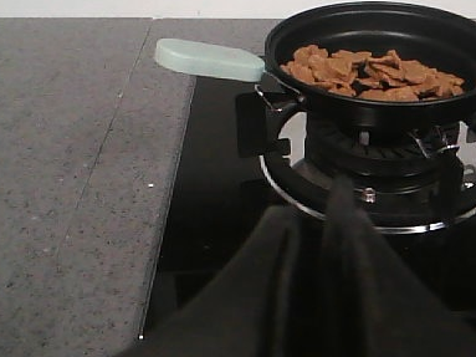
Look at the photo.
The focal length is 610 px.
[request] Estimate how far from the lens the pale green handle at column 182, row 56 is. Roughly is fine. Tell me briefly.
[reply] Estimated at 33 cm.
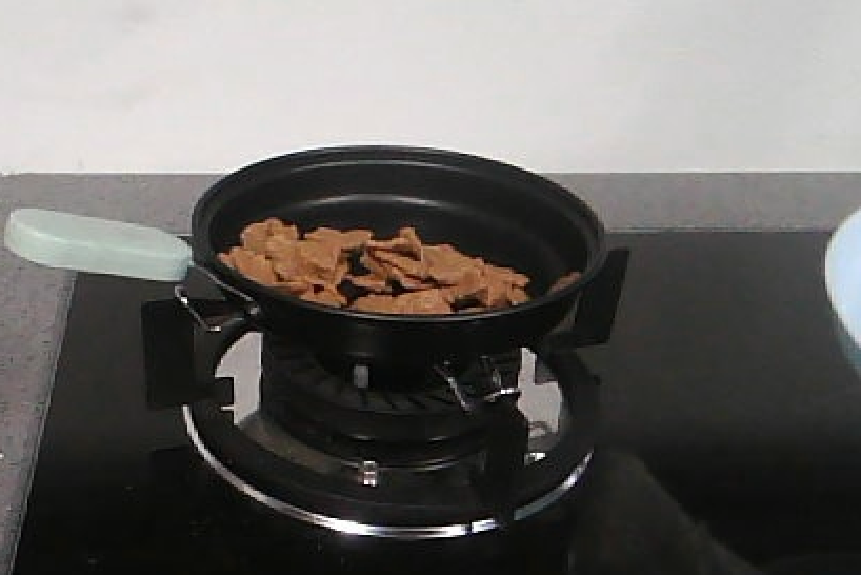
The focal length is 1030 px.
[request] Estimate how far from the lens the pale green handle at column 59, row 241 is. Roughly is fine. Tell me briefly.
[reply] Estimated at 33 cm.
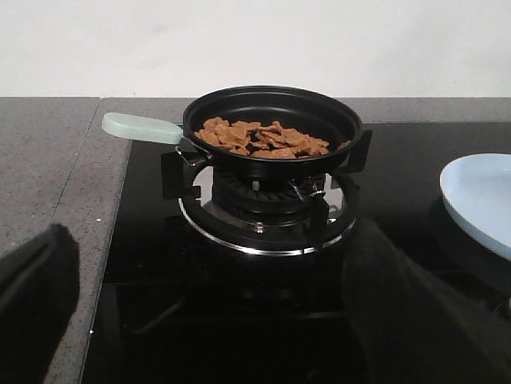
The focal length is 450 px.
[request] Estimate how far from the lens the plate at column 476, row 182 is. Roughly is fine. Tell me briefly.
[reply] Estimated at 47 cm.
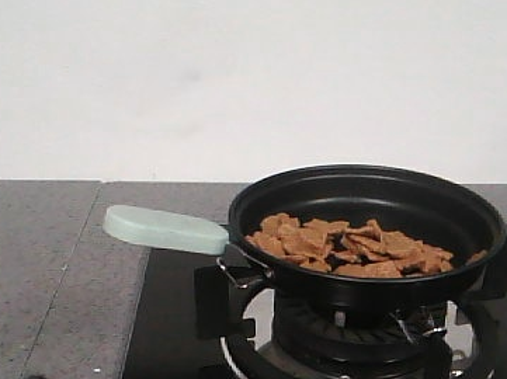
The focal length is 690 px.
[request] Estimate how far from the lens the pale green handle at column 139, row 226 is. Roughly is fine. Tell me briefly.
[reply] Estimated at 33 cm.
